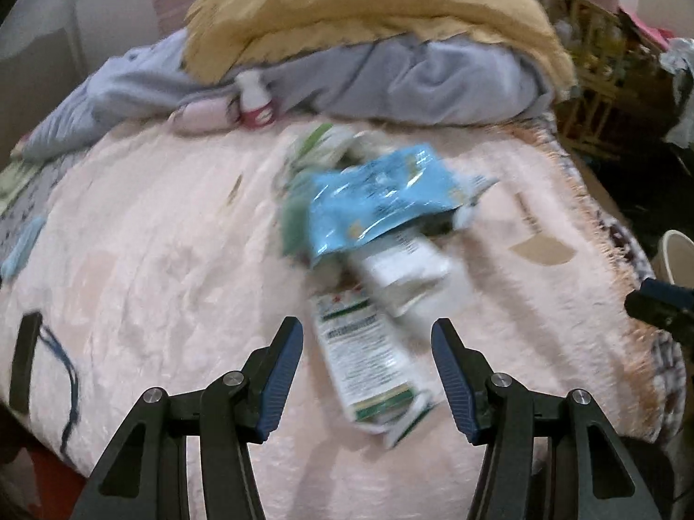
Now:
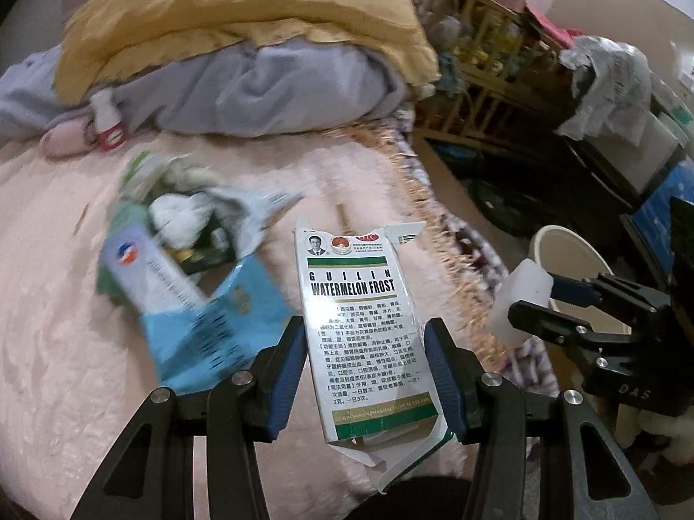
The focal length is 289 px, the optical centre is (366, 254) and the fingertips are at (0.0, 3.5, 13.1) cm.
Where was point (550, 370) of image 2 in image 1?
[681, 357]
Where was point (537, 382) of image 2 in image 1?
[672, 366]
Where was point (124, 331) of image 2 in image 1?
[303, 297]
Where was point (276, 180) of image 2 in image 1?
[458, 166]
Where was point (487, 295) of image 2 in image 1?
[638, 283]
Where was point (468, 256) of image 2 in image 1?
[621, 249]
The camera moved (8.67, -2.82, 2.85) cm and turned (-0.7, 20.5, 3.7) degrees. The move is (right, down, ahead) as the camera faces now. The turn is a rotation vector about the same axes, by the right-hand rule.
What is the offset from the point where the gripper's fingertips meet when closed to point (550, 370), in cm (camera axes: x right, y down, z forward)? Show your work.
Same point in image 1: (681, 357)
Lens distortion: too large to triangulate
Estimated depth ≈ 22.8 cm
Right of the camera ≈ 18.4 cm
Down from the camera ≈ 11.6 cm
From the fingertips = (right, down, depth) − fingertips = (18.4, 11.6, 22.8) − (0.0, 3.5, 13.1) = (18.4, 8.1, 9.7) cm
Between the fingers? no
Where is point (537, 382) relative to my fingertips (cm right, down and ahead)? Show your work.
Same point in image 1: (672, 366)
Lens distortion: too large to triangulate
Estimated depth ≈ 22.1 cm
Right of the camera ≈ 16.4 cm
Down from the camera ≈ 12.3 cm
From the fingertips = (right, down, depth) − fingertips = (16.4, 12.3, 22.1) − (0.0, 3.5, 13.1) = (16.4, 8.8, 9.0) cm
Between the fingers? no
